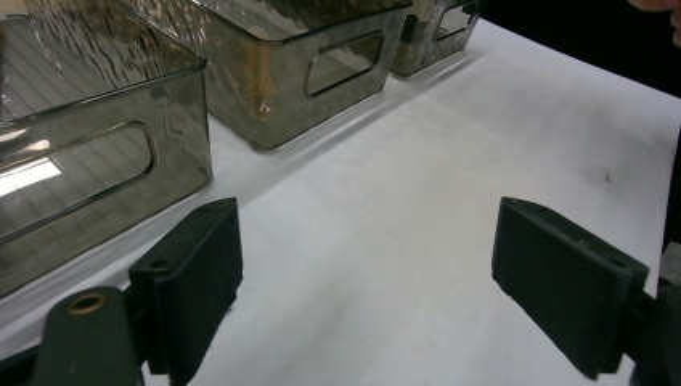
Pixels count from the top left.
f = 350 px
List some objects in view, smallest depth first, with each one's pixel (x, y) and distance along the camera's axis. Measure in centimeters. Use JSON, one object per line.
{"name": "clear gray plastic bin", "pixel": [103, 123], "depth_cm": 13.2}
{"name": "clear gray plastic bin", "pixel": [277, 71], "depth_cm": 19.3}
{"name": "clear gray plastic bin", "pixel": [434, 31], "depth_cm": 32.6}

